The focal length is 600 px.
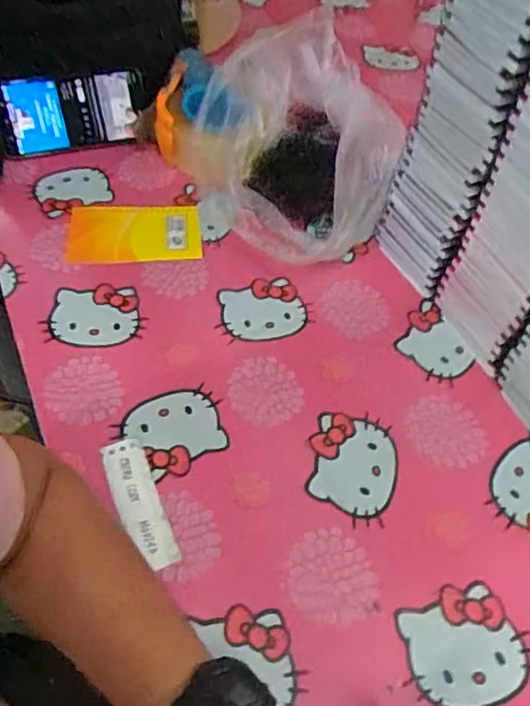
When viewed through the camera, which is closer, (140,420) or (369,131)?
(140,420)

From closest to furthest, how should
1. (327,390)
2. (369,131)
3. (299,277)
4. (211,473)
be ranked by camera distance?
(211,473)
(327,390)
(299,277)
(369,131)

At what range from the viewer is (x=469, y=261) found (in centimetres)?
52.6

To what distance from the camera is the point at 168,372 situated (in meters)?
0.517

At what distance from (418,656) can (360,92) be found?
601 mm

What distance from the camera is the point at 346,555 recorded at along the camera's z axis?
0.429 meters

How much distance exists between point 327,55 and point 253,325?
0.391 m

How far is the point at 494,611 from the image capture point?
410 millimetres

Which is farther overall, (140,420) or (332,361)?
(332,361)

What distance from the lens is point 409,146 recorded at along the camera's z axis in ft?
1.792

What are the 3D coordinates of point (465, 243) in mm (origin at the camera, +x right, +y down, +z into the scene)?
(173, -94, 522)

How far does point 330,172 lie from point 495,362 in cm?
28.4

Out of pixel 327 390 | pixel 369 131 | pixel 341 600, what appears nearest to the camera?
pixel 341 600

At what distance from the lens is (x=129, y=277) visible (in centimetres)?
57.9

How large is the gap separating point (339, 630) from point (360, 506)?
0.091 meters

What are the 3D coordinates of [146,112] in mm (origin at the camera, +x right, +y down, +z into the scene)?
(-134, -271, 684)

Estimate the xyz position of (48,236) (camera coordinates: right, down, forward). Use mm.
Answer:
(-221, -118, 612)

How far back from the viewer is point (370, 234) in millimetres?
620

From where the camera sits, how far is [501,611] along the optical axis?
1.347ft

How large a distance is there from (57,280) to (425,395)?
36.0 cm

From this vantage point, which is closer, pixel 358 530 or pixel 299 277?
pixel 358 530

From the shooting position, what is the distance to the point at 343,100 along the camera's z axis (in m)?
0.703

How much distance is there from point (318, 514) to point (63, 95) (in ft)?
1.734
